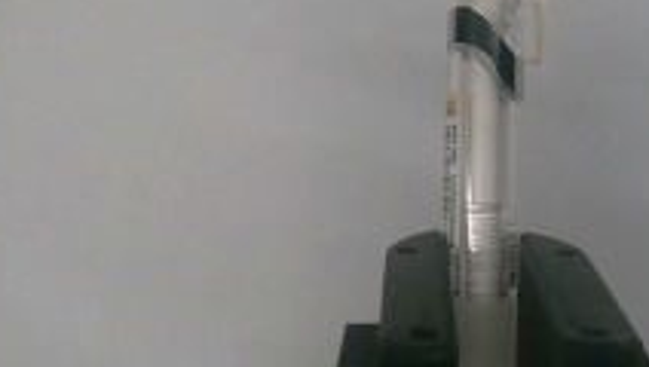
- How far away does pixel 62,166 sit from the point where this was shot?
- Around 19.0cm.
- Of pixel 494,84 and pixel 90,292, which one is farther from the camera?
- Pixel 90,292 is farther.
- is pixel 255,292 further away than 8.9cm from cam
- yes
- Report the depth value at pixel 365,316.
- Pixel 365,316 sits about 16.0cm away.
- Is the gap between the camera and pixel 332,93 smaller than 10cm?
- no
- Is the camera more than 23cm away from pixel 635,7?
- no
